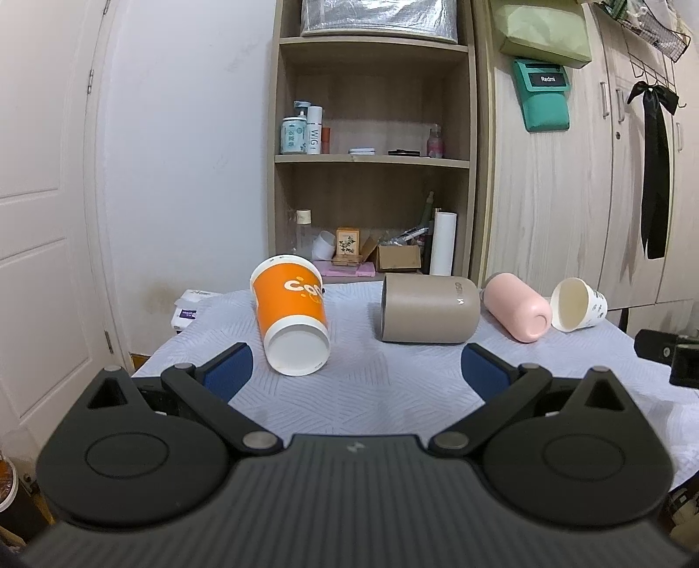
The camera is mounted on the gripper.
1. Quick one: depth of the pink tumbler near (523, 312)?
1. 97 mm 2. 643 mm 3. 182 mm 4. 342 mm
4
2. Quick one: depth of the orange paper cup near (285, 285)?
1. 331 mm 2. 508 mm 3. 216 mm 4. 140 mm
1
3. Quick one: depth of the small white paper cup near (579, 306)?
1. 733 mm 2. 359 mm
2
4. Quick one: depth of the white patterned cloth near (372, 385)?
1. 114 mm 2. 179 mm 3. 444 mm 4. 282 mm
4
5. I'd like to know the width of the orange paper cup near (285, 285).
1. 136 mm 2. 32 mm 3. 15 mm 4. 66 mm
4
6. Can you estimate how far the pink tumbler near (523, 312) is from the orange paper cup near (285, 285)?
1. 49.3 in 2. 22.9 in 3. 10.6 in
3
